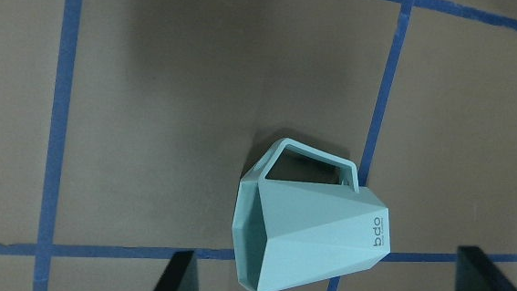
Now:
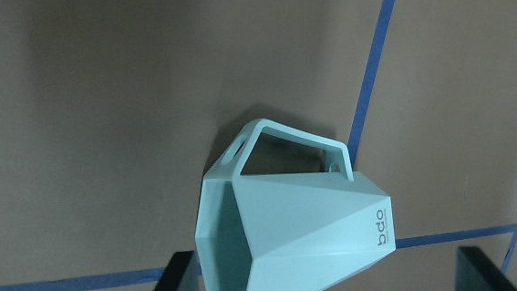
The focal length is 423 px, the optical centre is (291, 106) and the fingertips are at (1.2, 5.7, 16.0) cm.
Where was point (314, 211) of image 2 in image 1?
[319, 211]
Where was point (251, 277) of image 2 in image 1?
[265, 253]
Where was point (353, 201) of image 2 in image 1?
[354, 207]
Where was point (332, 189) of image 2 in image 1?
[338, 196]
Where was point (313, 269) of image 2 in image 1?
[316, 256]
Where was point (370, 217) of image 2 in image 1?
[368, 222]
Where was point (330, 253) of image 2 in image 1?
[331, 245]
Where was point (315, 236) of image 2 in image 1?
[319, 230]
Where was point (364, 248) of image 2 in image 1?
[360, 246]
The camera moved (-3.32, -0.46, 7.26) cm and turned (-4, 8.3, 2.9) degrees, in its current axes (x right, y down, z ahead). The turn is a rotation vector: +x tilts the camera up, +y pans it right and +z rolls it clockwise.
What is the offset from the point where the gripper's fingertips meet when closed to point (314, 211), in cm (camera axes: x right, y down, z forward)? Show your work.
Match in image 1: (319, 211)
Lens distortion: small
Corrected for the turn = (319, 211) rotated by (4, -8.3, -2.9) degrees = (262, 180)
Disparity in x = 262 - 314 = -52 px
Pixels from centre = 262 - 291 = -29 px
Depth = (focal length · move right - pixels from centre · move ahead) / disparity = (423 · (-3.32) - (-29) · 7.26) / (-52) = (-1404.36 - (-210.54)) / (-52) = -1193.82 / (-52) = 23.0 cm
Right of the camera = (x - centre x) · depth / focal length = (314 - 291) · 23.0 / 423 = 1.3 cm
Down from the camera = (y - centre y) · depth / focal length = (211 - 106) · 23.0 / 423 = 5.7 cm
Offset = (right, down, depth) - fingertips = (1.3, 5.7, 23.0) - (1.2, 5.7, 16.0) = (0.1, 0.0, 7.0) cm
Would closing now pinch that exact spot? no
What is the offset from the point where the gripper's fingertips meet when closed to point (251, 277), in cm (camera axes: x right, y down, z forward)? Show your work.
Match in image 1: (265, 253)
Lens distortion: small
Corrected for the turn = (265, 253) rotated by (4, -8.3, -2.9) degrees = (211, 226)
Disparity in y = 226 - 277 = -51 px
Pixels from centre = 226 - 106 = 120 px
Depth = (focal length · move down - pixels from centre · move ahead) / disparity = (423 · (-0.46) - 120 · 7.26) / (-51) = (-194.58 - 871.2) / (-51) = -1065.78 / (-51) = 20.9 cm
Right of the camera = (x - centre x) · depth / focal length = (251 - 291) · 20.9 / 423 = -2.0 cm
Down from the camera = (y - centre y) · depth / focal length = (277 - 106) · 20.9 / 423 = 8.4 cm
Offset = (right, down, depth) - fingertips = (-2.0, 8.4, 20.9) - (1.2, 5.7, 16.0) = (-3.2, 2.7, 4.9) cm
Would closing now pinch that exact spot? no
